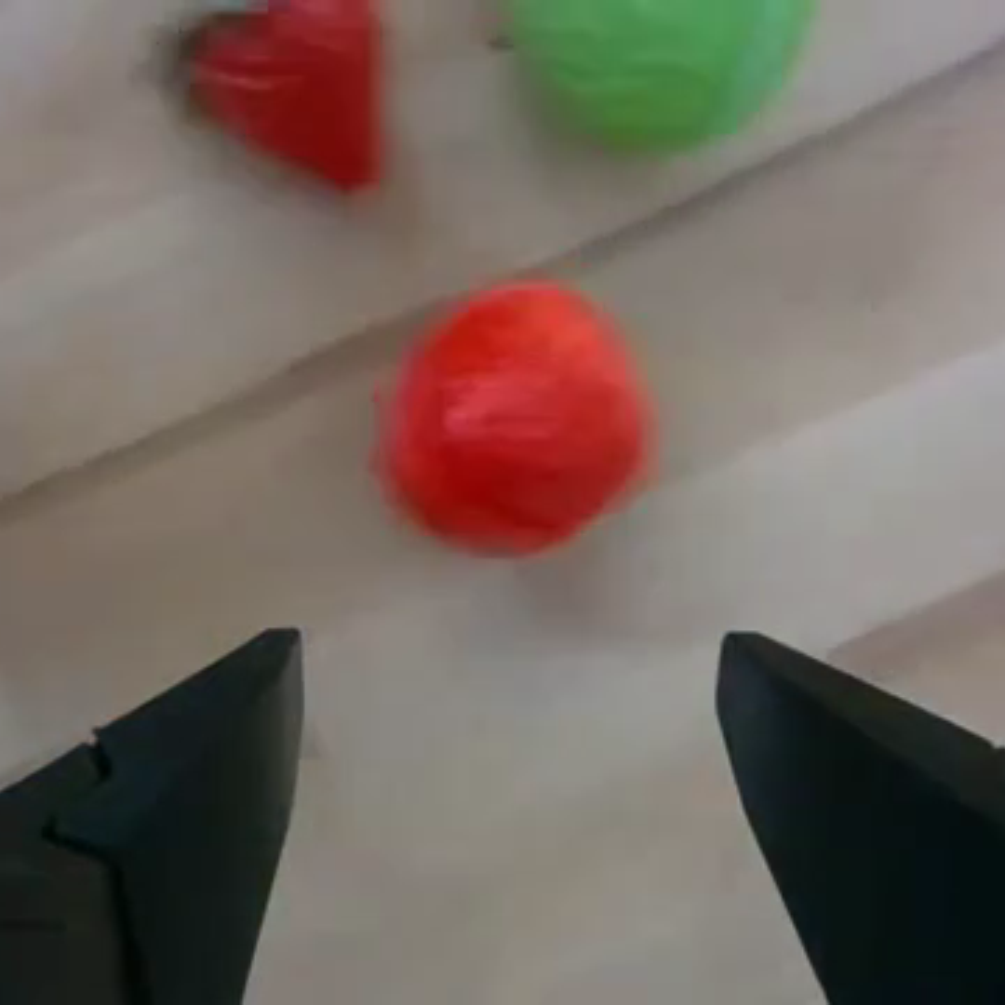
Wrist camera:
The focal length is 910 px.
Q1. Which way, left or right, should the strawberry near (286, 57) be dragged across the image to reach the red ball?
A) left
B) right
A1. B

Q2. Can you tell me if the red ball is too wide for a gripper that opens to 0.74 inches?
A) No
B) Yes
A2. B

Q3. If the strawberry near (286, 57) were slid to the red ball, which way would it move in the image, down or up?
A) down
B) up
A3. A

